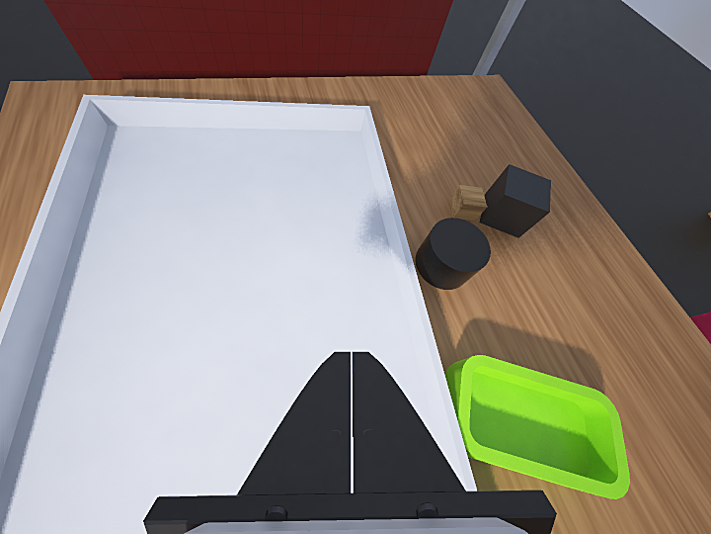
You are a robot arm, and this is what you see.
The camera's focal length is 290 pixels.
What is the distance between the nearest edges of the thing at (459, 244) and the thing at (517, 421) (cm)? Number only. 6.3
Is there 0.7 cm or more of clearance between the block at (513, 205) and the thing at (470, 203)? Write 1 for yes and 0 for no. 0
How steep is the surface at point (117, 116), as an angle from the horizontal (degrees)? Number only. 90
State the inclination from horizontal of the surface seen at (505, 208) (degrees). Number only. 90
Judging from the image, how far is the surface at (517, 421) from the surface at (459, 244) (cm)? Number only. 14.1
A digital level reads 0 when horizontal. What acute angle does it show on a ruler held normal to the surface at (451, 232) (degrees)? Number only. 90
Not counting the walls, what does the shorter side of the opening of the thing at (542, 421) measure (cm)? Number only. 5.1
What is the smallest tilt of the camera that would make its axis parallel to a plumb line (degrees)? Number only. 28
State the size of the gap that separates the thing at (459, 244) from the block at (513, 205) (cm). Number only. 4.7
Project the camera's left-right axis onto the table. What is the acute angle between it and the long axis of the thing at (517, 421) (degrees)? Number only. 15
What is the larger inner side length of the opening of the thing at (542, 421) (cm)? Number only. 10.3
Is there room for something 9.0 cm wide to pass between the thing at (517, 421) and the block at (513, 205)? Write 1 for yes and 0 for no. 1
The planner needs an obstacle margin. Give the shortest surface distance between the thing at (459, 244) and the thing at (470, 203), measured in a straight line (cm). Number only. 3.2
